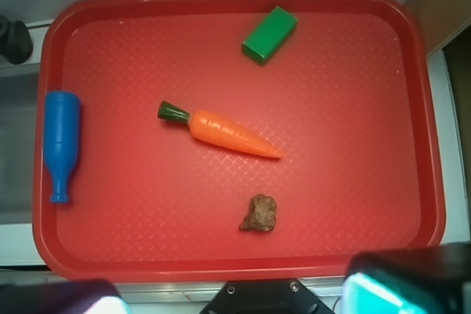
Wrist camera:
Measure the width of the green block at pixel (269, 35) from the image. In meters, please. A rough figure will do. Maybe 0.03 meters.
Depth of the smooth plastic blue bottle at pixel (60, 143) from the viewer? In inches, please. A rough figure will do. It's about 11 inches away.
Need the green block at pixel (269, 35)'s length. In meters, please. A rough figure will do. I make the green block at pixel (269, 35) about 0.07 meters.
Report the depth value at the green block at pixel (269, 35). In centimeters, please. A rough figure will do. I'd estimate 31 centimeters.
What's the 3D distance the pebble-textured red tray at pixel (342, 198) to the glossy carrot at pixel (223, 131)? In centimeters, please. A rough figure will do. Straight line: 14 centimeters.
